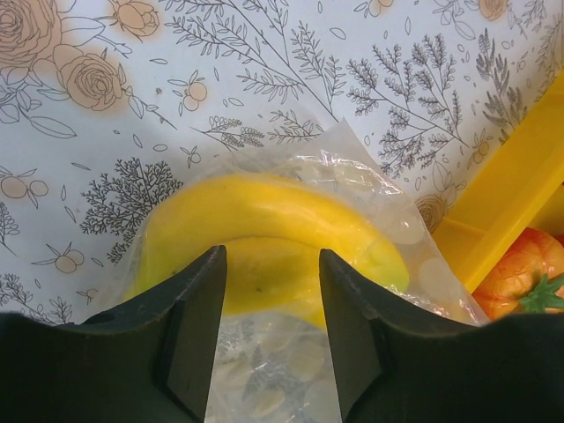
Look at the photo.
Which is farther out, the spot at x=440, y=161 or the spot at x=106, y=61? The spot at x=440, y=161
What's the range from the camera to the bananas at x=264, y=220? Roughly 6.6 in
Determine the distance from the bananas at x=264, y=220 to the spot at x=106, y=61. Roughly 4.5 in
Distance of the spot at x=214, y=127 from the lens? Roughly 7.8 in
How far away from the viewer does the spot at x=467, y=269 sit? Roughly 8.4 in
How far back from the lens is the spot at x=405, y=106? Roughly 9.3 in
How far away from the viewer does the spot at x=302, y=142 sit? Roughly 8.6 in
